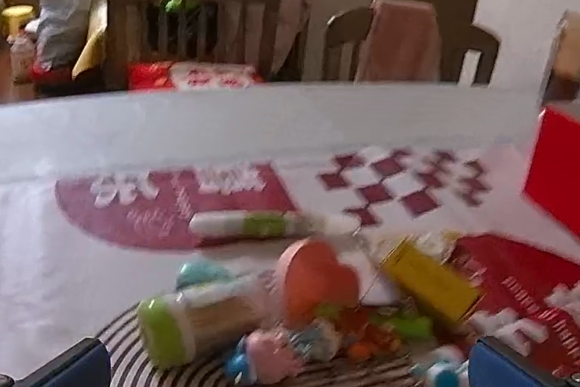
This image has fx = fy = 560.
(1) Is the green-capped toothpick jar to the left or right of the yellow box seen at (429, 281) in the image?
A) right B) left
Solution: B
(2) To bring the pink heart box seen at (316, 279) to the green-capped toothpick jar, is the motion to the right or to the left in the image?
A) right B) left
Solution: B
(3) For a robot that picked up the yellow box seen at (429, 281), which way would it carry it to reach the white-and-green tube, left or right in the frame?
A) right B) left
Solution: B
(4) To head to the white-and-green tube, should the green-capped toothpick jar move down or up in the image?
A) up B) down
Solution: A
